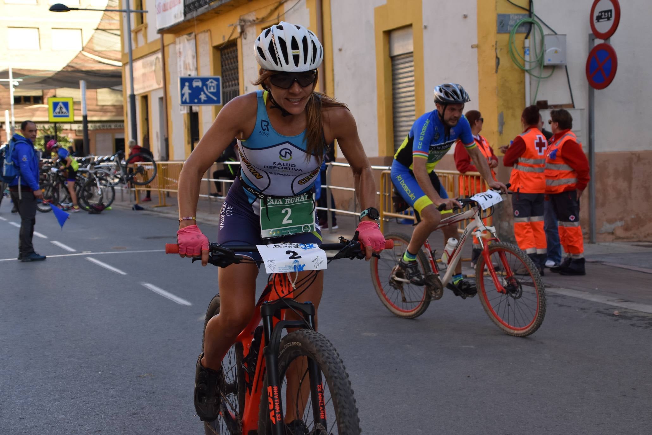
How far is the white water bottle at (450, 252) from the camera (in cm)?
688.7
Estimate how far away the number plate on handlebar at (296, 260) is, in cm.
304.3
